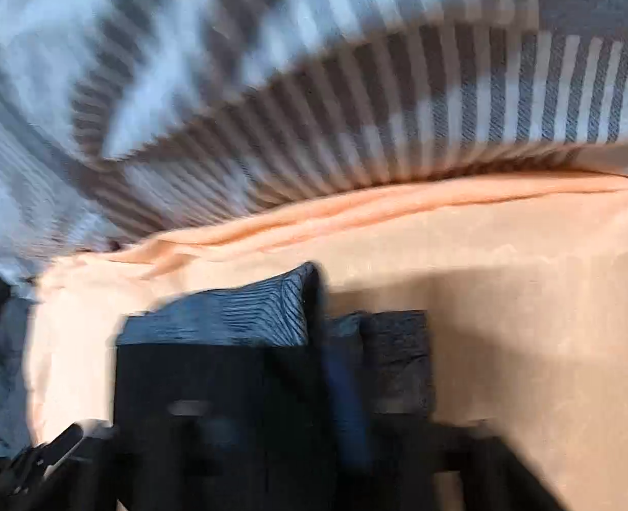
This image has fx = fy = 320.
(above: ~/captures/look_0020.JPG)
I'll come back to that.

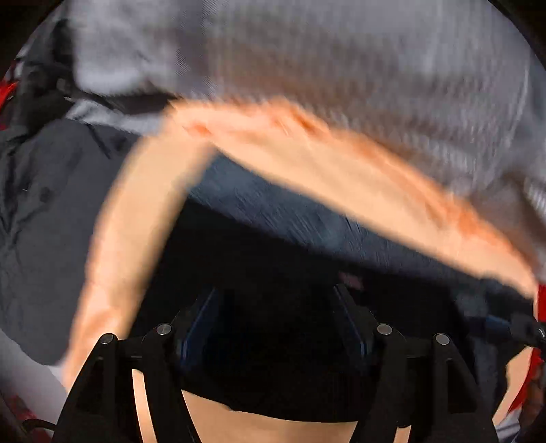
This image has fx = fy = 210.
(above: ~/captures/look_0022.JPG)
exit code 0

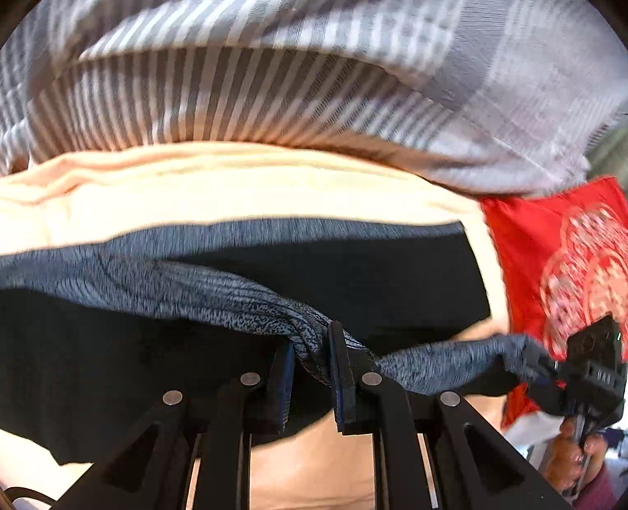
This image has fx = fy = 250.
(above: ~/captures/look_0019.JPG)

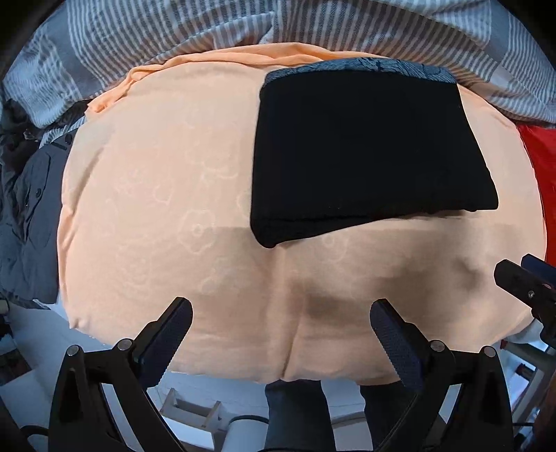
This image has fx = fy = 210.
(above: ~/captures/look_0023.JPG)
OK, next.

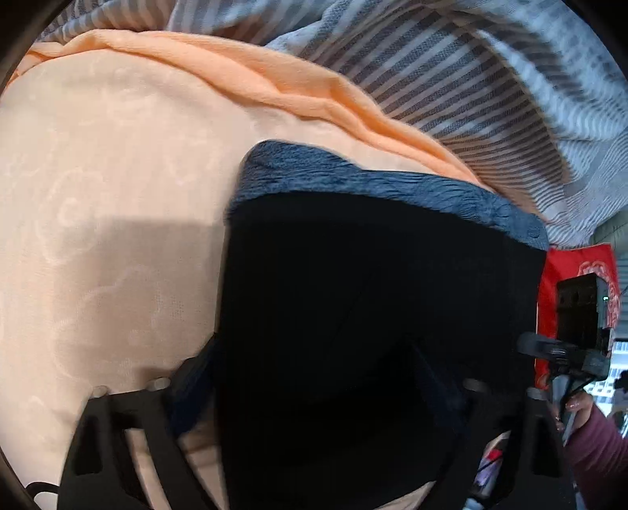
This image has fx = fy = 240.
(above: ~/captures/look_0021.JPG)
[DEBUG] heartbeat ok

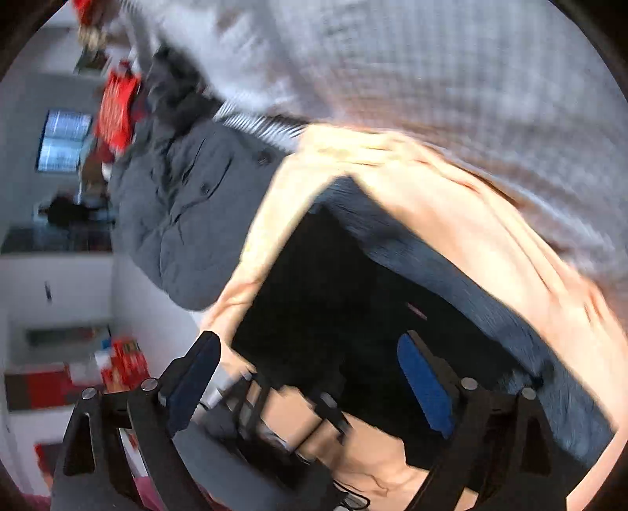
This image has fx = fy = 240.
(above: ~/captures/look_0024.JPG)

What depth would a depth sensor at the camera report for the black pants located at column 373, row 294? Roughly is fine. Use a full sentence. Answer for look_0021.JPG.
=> The black pants located at column 373, row 294 have a depth from the camera of 10 centimeters.
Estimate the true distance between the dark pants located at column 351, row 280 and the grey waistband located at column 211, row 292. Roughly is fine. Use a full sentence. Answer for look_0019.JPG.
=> The distance separating the dark pants located at column 351, row 280 and the grey waistband located at column 211, row 292 is roughly 10 centimeters.
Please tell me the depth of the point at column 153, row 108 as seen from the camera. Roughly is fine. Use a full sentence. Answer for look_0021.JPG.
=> Looking through the camera, the point at column 153, row 108 is about 10 centimeters away.
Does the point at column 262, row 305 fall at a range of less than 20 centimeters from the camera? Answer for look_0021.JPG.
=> Yes.
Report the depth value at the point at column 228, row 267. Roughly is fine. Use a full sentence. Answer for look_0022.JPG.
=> Relative to the camera, the point at column 228, row 267 sits at a depth of 13 centimeters.
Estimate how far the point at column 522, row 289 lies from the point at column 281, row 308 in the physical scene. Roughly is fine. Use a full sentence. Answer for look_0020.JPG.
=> The point at column 281, row 308 and the point at column 522, row 289 are 14 centimeters apart.
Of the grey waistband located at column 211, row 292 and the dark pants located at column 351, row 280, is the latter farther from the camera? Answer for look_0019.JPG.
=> Yes.
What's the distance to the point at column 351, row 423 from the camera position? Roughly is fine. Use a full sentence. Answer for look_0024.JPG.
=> Measured from the camera, the point at column 351, row 423 is 25 centimeters away.
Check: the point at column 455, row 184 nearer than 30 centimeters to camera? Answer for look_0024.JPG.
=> Yes.
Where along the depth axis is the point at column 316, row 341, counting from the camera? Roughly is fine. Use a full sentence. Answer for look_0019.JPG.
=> The distance between the lens and the point at column 316, row 341 is 11 centimeters.
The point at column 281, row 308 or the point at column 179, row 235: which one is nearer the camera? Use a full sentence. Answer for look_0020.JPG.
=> Of the point at column 281, row 308 and the point at column 179, row 235, the camera is closer to the point at column 281, row 308.
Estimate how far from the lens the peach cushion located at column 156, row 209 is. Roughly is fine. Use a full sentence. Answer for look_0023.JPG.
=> The photo places the peach cushion located at column 156, row 209 at a depth of 23 centimeters.
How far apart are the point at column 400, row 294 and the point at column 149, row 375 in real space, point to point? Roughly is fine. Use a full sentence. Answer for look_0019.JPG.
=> In the real scene, the point at column 400, row 294 and the point at column 149, row 375 are separated by 19 centimeters, point to point.
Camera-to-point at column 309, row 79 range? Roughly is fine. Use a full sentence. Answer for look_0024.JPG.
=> The camera depth at the point at column 309, row 79 is 20 centimeters.
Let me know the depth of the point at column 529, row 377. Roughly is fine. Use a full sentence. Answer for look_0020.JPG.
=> The camera depth at the point at column 529, row 377 is 14 centimeters.
